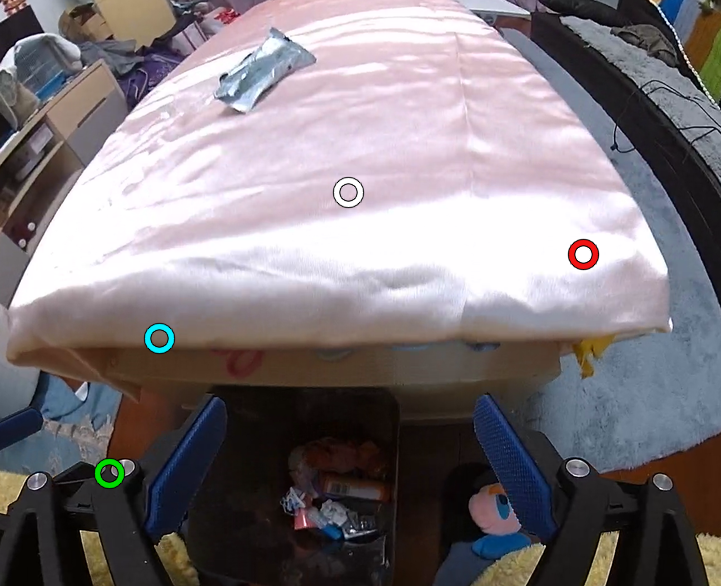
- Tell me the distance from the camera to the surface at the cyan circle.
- 17.5 cm
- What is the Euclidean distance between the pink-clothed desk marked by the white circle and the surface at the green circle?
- 16.7 cm
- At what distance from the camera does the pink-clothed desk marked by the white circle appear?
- 18.1 cm
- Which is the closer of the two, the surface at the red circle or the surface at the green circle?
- the surface at the green circle
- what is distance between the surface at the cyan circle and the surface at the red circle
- 23.0 cm
